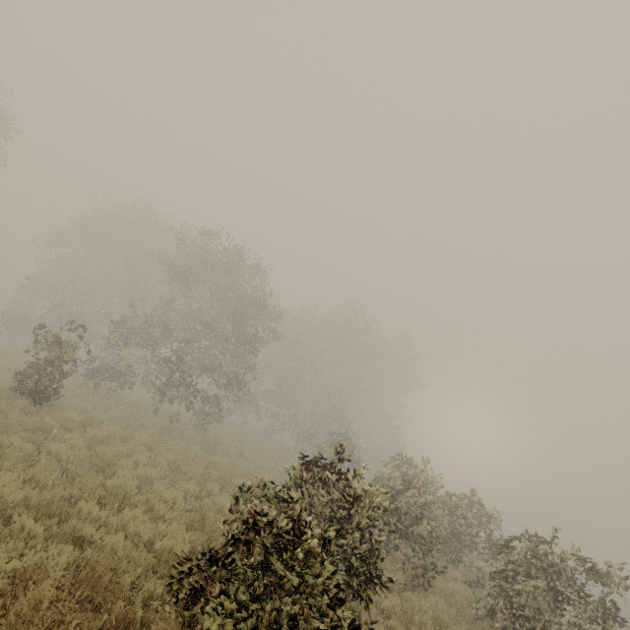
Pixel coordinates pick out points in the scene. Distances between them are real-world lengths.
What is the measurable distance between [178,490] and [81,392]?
483 inches

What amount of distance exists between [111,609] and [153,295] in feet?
88.8

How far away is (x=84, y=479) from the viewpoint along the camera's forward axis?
682 centimetres

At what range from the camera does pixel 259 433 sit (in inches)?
1353

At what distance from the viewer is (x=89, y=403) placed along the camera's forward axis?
48.1 ft

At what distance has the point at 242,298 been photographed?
63.0 ft

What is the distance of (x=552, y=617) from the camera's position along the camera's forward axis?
692 centimetres

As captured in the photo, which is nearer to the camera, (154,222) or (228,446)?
(228,446)

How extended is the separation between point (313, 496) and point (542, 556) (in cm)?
639

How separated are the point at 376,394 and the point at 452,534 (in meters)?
23.9

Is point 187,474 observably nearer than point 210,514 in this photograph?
No

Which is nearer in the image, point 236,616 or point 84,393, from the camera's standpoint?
point 236,616

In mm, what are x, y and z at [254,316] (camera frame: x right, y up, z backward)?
(-3613, -88, -18797)

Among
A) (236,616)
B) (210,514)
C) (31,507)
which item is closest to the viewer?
(236,616)

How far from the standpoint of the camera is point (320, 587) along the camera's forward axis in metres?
3.16

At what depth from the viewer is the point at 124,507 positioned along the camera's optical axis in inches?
266

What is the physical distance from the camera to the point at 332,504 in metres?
5.39

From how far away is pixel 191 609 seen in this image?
3521mm

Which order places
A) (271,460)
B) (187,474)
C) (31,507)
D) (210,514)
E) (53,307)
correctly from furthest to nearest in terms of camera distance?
1. (53,307)
2. (271,460)
3. (187,474)
4. (210,514)
5. (31,507)

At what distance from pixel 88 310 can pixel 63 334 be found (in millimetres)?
2487

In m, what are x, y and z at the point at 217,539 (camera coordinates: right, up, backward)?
(-2.16, -4.97, -6.96)

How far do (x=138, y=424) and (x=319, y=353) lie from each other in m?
23.9
